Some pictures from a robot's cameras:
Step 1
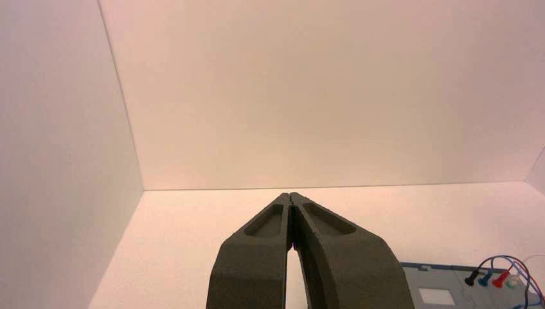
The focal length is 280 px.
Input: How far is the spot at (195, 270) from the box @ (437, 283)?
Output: 41.5 cm
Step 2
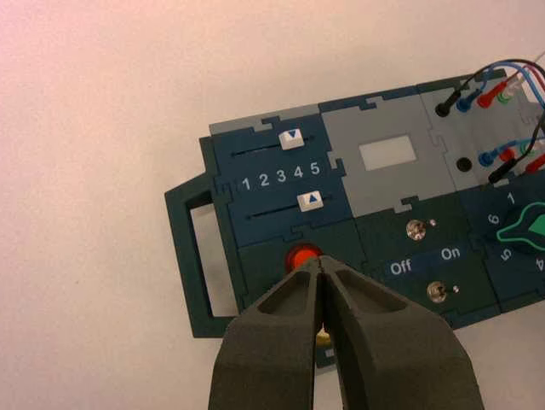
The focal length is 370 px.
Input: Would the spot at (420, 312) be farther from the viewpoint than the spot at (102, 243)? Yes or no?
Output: No
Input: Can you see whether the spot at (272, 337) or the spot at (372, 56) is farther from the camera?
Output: The spot at (372, 56)
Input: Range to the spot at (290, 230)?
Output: 30.1 cm
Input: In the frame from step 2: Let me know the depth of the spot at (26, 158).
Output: 35.6 cm
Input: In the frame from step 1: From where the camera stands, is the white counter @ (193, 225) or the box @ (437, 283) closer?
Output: The box
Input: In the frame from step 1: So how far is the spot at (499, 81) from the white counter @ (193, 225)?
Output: 72.9 cm
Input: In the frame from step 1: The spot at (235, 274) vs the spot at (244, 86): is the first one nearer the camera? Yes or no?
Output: Yes
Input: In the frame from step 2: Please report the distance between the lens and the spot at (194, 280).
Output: 28.8 cm
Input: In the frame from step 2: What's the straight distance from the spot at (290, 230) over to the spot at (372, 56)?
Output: 22.6 cm
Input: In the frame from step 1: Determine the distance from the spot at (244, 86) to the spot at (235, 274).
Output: 54.4 cm
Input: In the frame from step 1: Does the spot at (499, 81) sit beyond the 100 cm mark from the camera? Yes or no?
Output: No
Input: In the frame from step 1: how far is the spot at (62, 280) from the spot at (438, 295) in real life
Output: 57.8 cm
